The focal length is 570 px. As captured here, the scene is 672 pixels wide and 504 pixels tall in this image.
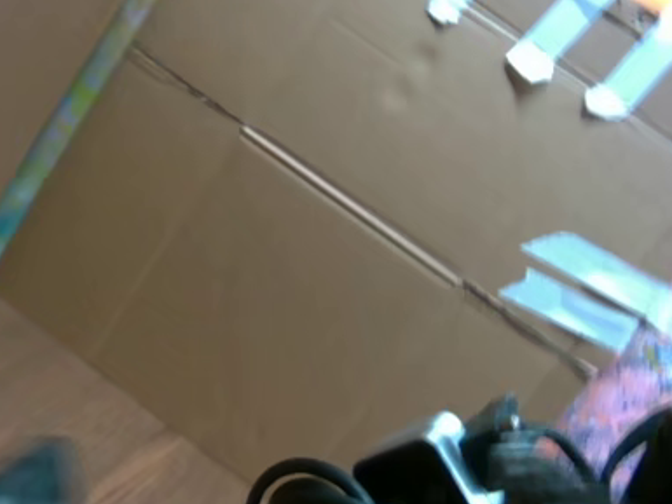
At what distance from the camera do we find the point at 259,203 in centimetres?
81.5

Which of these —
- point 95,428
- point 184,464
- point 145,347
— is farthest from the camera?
point 145,347

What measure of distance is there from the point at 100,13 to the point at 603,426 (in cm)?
89.1

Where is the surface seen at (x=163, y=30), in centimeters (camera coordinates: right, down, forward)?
(-25.1, -32.1, 81.3)

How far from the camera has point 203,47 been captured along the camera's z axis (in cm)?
81.0

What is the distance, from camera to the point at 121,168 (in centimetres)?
82.8

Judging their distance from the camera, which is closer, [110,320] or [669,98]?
[669,98]

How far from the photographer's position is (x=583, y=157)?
2.577ft

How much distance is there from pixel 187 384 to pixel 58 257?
0.280 m

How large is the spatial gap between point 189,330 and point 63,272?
218 mm

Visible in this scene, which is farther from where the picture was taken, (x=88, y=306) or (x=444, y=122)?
(x=88, y=306)

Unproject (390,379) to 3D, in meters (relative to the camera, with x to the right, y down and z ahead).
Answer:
(0.076, 0.183, 0.818)

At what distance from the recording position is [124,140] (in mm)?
826

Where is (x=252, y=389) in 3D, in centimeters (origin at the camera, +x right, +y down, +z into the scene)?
(-12.5, 20.5, 83.1)

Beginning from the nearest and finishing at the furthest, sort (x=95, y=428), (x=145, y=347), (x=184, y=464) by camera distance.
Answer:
1. (x=95, y=428)
2. (x=184, y=464)
3. (x=145, y=347)

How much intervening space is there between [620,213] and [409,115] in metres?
0.312

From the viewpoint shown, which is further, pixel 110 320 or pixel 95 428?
pixel 110 320

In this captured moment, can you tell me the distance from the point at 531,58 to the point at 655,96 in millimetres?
167

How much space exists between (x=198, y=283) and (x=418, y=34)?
467 mm

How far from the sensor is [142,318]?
838mm

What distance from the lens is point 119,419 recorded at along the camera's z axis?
0.781 metres

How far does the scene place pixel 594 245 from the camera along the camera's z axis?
0.791 metres

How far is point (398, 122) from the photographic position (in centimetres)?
79.7
